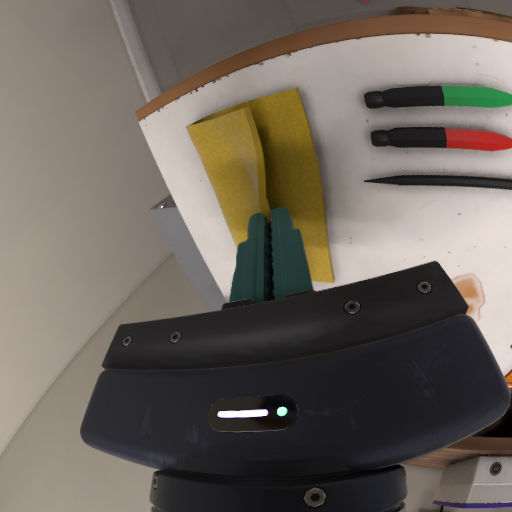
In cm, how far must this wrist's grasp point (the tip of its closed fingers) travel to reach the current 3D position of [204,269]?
47.3

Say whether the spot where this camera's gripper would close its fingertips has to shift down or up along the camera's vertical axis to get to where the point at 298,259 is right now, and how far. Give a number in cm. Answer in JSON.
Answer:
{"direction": "down", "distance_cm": 2.1}

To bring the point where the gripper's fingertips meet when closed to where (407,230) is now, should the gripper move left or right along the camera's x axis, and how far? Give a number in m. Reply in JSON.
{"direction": "right", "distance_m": 0.087}

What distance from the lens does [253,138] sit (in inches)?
4.72

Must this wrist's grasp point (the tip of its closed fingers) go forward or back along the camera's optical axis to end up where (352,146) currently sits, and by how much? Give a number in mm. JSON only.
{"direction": "back", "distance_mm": 30}

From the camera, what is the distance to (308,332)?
56 mm

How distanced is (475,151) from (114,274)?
117.3 cm

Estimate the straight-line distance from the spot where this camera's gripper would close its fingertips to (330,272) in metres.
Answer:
0.069

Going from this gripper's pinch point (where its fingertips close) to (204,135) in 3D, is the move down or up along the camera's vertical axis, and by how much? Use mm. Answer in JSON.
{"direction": "up", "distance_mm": 58}

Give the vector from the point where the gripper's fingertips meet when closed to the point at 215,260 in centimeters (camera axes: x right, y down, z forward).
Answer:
(-5.6, 2.5, 12.1)

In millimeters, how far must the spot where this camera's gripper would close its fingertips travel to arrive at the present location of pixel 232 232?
50

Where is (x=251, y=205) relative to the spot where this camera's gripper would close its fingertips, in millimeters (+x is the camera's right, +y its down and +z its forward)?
(-13, -14, 11)

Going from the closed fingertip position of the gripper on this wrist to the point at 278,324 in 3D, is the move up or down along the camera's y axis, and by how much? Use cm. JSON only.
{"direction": "down", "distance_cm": 3.7}

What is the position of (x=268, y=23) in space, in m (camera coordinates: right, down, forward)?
(0.045, -0.828, 0.590)

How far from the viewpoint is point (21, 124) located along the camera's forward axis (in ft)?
1.684

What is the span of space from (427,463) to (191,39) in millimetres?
1491

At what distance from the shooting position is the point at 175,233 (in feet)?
1.837

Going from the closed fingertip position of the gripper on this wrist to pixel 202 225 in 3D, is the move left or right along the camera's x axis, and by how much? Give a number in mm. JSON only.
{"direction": "left", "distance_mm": 64}

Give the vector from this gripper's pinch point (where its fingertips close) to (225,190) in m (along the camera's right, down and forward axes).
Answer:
(-0.032, -0.026, 0.016)
